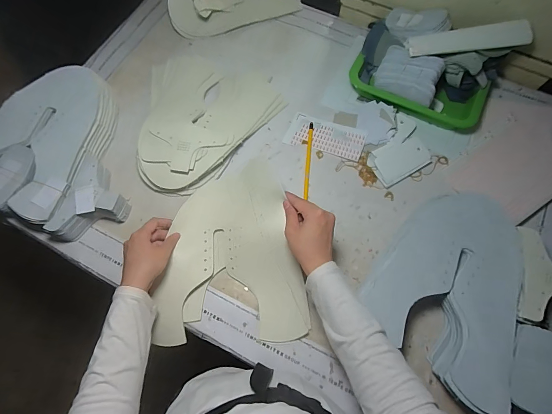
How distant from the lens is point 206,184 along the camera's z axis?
0.55 m

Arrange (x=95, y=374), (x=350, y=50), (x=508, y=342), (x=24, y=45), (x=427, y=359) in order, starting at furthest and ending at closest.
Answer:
(x=24, y=45) → (x=350, y=50) → (x=427, y=359) → (x=508, y=342) → (x=95, y=374)

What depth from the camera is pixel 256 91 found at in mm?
630

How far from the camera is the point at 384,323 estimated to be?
1.427 ft

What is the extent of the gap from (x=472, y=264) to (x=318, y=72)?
0.47m

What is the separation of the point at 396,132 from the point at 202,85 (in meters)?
0.40

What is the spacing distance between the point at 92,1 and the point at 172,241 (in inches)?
64.17

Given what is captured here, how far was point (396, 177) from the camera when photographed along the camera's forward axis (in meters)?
0.57

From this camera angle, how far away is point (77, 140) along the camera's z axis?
0.54m

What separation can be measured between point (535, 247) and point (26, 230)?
2.684 feet

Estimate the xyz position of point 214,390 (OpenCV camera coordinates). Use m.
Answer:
(-0.079, 0.235, 0.393)

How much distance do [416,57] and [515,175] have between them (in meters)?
0.28

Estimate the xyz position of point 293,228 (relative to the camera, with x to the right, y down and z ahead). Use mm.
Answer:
(24, 29, 419)

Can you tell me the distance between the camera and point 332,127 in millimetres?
606

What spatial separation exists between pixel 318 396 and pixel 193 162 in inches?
15.66

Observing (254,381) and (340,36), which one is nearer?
(254,381)

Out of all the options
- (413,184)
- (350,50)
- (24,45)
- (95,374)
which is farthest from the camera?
(24,45)

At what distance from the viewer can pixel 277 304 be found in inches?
19.05

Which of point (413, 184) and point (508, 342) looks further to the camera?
point (413, 184)

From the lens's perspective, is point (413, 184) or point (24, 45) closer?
point (413, 184)

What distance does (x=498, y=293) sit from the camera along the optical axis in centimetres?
44.2

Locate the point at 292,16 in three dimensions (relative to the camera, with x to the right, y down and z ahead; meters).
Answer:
(0.037, -0.441, 0.711)

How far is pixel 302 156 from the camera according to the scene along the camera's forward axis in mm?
591
